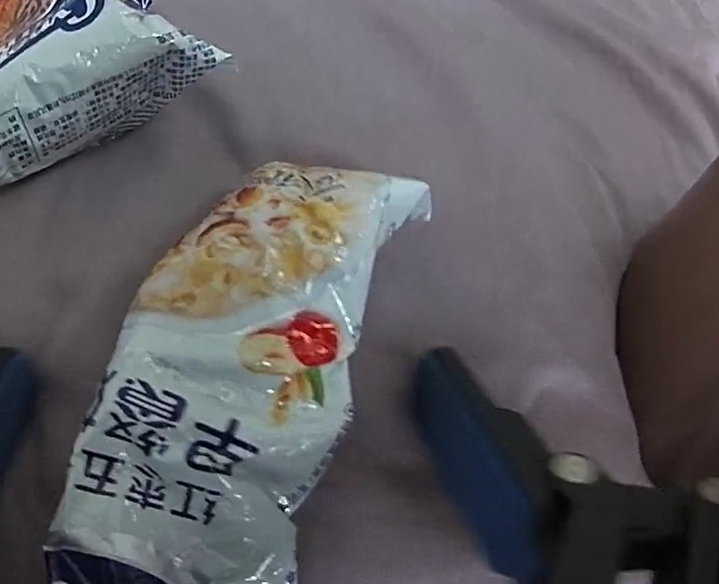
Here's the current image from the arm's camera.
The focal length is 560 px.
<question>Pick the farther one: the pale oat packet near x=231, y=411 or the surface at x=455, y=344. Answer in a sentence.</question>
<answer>Given the pale oat packet near x=231, y=411 and the surface at x=455, y=344, the farther one from the lens is the surface at x=455, y=344.</answer>
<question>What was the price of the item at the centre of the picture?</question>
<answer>The photo cannot show its price.</answer>
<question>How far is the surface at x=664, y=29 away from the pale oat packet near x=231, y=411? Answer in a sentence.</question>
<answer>The actual distance between the surface at x=664, y=29 and the pale oat packet near x=231, y=411 is close to 32 centimeters.</answer>
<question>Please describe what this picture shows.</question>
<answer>A crumpled, mostly white food packet with dark Chinese characters lies on a pinkish-grey cloth between blue-and-black gripper fingers, with part of another packet at the upper left.</answer>
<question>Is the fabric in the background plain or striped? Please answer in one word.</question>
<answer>Plain</answer>
